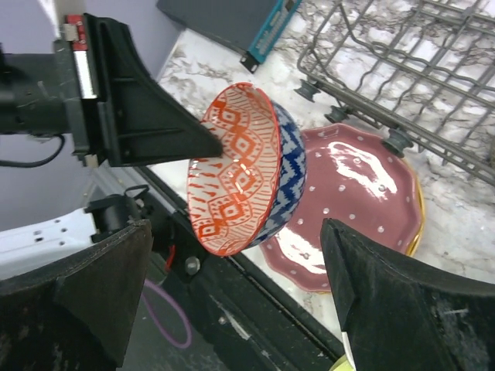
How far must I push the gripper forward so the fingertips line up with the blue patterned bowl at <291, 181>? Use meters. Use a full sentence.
Along where the gripper points, the separation between its tips and the blue patterned bowl at <291, 181> is 0.030 meters.
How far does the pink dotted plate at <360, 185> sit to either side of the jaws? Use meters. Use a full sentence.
Seen from the wrist camera, the pink dotted plate at <360, 185> is offset from the fingertips by 0.133 meters right.
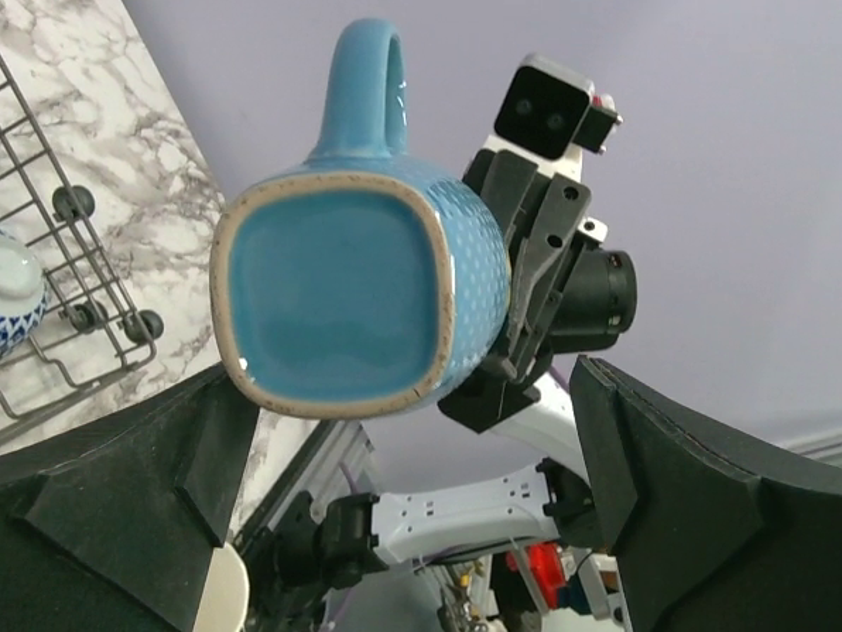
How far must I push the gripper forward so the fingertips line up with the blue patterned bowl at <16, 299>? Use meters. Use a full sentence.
Along where the gripper points, the separation between its tips and the blue patterned bowl at <16, 299> is 0.188 meters.
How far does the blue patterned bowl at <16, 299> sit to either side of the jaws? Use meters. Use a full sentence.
Seen from the wrist camera, the blue patterned bowl at <16, 299> is offset from the fingertips by 0.316 meters left.
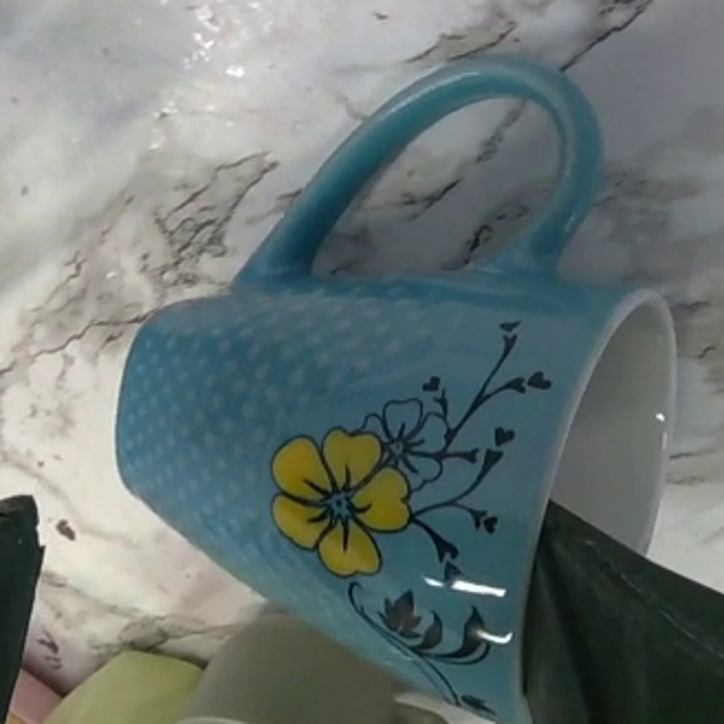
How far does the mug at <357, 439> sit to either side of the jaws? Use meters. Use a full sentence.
Seen from the wrist camera, the mug at <357, 439> is offset from the fingertips by 0.013 meters right.
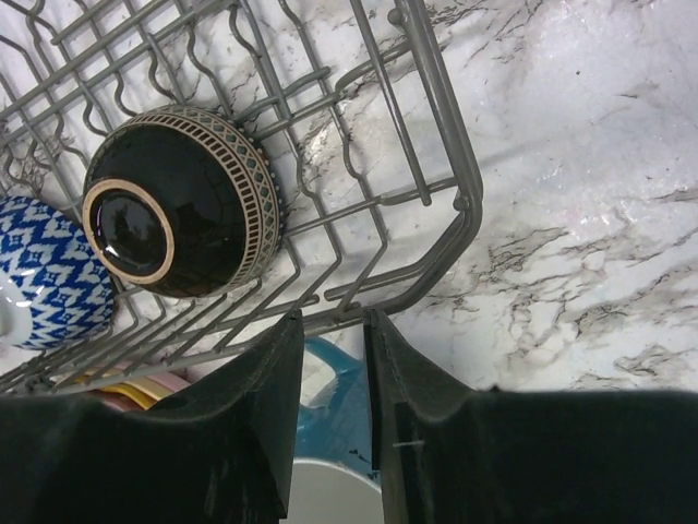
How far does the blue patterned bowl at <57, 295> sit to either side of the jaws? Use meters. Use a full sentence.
Seen from the wrist camera, the blue patterned bowl at <57, 295> is offset from the fingertips by 0.190 meters left.
